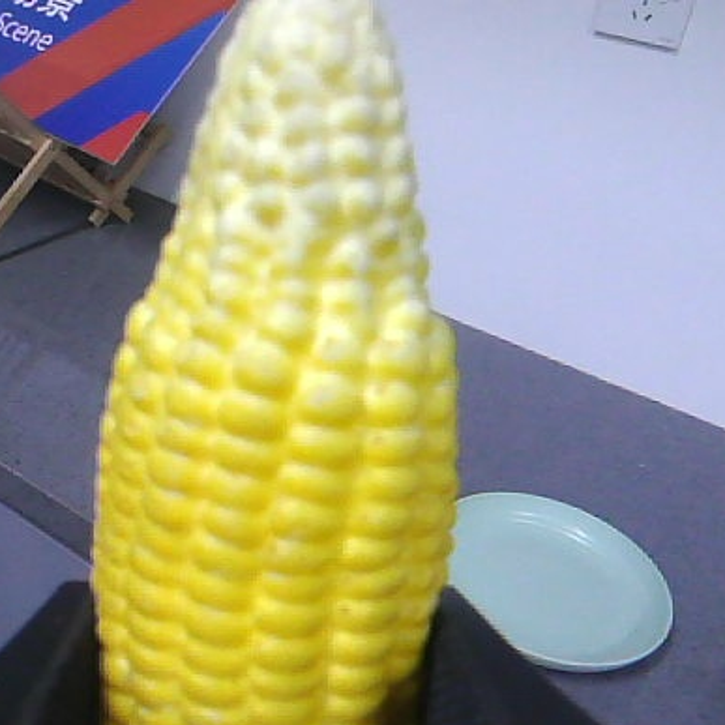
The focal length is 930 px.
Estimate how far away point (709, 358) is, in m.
1.04
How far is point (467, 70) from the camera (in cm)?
107.4
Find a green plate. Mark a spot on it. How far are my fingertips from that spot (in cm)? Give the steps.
Where the fingertips would meet: at (268, 645), depth ~ 12.0 cm
Green plate: at (559, 581), depth ~ 79.3 cm
Forward = object depth - fingertip depth = 79.3 - 12.0 = 67.3 cm
Right of the fingertips ~ 24.7 cm
Down from the fingertips ~ 11.3 cm
Total distance = sqrt(forward**2 + right**2 + down**2) = sqrt(67.3**2 + 24.7**2 + 11.3**2) = 72.6 cm
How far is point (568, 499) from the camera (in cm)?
90.5
